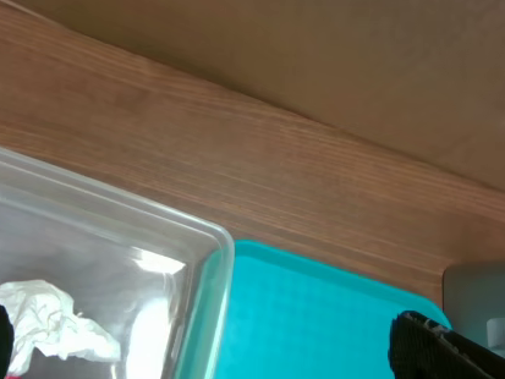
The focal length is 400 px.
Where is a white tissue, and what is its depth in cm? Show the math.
Location: (50, 330)
Opposite edges: (47, 283), (59, 356)
Size in pixels = sqrt((59 - 47)^2 + (356 - 283)^2) = 74 px
Actual size: about 5.9 cm
Depth = focal length * actual size / size in pixels = 400 * 5.9 / 74 = 31.9 cm
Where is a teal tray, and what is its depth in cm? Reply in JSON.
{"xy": [312, 313], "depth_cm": 42.7}
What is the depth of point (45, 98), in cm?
44.0
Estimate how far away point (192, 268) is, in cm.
40.1
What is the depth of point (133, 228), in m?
0.37
